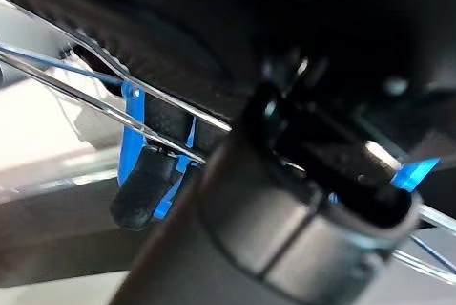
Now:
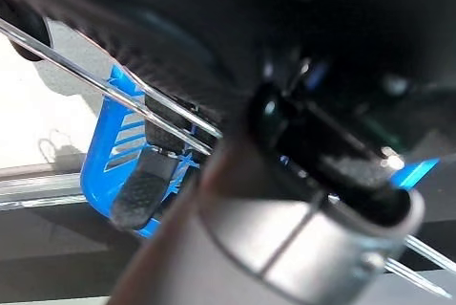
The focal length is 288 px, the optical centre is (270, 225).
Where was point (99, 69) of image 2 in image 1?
hidden
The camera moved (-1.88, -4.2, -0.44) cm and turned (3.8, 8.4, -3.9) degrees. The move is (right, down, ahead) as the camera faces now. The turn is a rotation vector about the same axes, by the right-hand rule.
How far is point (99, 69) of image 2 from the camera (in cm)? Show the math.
Same point in image 1: hidden, so can't triangulate
Estimated depth ≈ 48.4 cm
